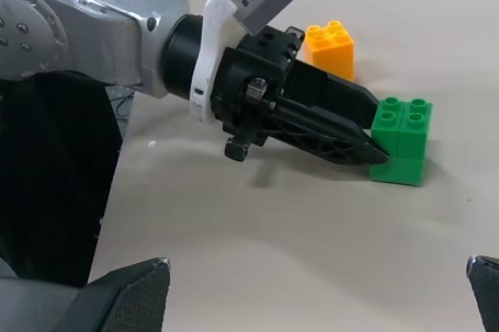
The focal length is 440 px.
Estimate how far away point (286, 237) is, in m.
0.236
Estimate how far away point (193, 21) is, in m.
0.233
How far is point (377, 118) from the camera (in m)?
0.236
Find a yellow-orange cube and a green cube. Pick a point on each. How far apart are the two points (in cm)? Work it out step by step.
Yellow-orange cube: pixel (329, 48), depth ≈ 29.1 cm
Green cube: pixel (403, 140), depth ≈ 22.9 cm
Gap across the image ≈ 8.1 cm
Depth gap = 29.1 - 22.9 = 6.2 cm
Total distance = √(gap across the image² + depth gap²) = √(8.1² + 6.2²) = 10.2 cm
